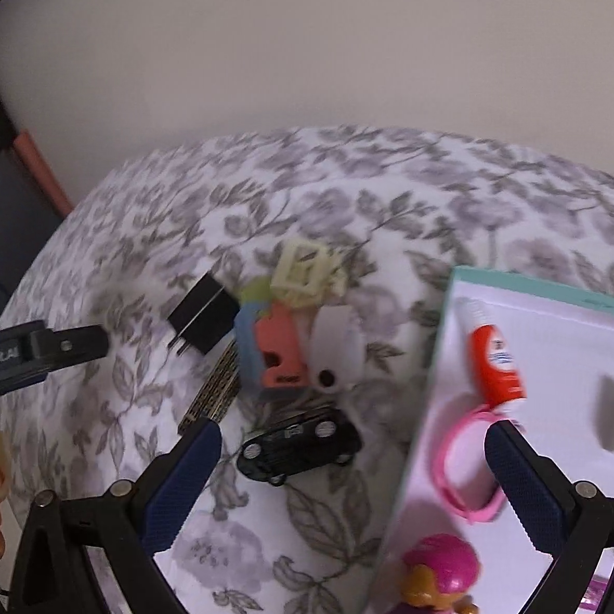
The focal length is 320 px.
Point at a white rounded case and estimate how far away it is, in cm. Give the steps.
Position in the image: (337, 351)
Opposite edges: (337, 305), (337, 390)
Size in the image = 390 - 305 = 85 px
True size: about 4.9 cm
Depth = focal length * true size / size in the image = 320 * 4.9 / 85 = 18.4 cm
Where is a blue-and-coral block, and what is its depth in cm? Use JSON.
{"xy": [272, 351], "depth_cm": 19.9}
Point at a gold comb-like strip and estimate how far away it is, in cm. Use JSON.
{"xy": [212, 392], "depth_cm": 20.2}
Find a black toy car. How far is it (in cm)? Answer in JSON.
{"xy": [301, 447], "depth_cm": 16.3}
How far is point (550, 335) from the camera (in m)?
0.192
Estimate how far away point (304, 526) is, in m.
0.162
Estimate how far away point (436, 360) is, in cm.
17.2
